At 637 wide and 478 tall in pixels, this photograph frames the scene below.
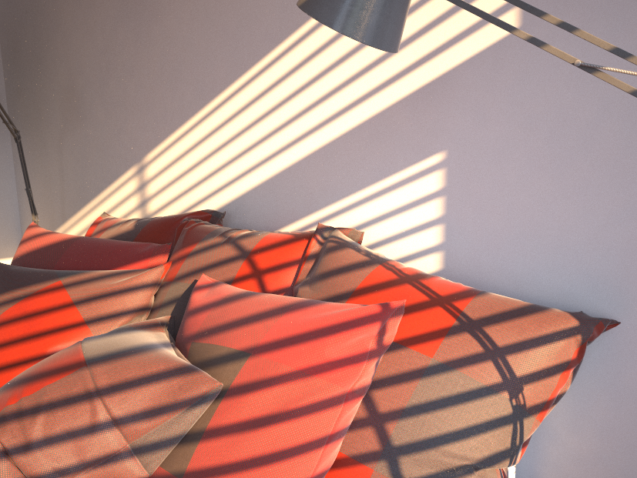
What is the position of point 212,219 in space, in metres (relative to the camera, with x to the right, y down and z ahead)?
(-0.36, -0.06, 2.35)

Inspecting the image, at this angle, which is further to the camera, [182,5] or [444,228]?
[182,5]

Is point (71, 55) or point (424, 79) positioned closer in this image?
point (424, 79)

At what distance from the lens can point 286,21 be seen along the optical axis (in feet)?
6.99

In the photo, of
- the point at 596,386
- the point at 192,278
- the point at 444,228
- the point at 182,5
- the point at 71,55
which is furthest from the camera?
the point at 71,55

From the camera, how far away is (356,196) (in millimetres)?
1988

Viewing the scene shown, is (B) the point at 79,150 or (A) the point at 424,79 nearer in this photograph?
(A) the point at 424,79

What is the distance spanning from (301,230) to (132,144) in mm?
1115

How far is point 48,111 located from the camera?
354cm

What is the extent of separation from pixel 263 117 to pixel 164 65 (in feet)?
2.09

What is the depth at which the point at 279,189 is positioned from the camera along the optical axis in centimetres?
224

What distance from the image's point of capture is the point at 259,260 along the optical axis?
187cm

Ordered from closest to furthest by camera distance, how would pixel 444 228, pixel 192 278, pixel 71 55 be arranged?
pixel 444 228 < pixel 192 278 < pixel 71 55

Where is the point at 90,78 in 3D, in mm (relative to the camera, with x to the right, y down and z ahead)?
(-1028, -722, 3143)

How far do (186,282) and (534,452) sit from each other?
41.4 inches

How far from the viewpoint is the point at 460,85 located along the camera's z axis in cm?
169

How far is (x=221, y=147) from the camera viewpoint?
2455 millimetres

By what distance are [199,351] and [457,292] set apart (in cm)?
59

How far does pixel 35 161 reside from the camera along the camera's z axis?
147 inches

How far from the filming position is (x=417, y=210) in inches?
72.0

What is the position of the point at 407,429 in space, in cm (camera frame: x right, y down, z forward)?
(18, 38, 133)

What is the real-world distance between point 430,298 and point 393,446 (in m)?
0.34

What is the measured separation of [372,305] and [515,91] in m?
0.64
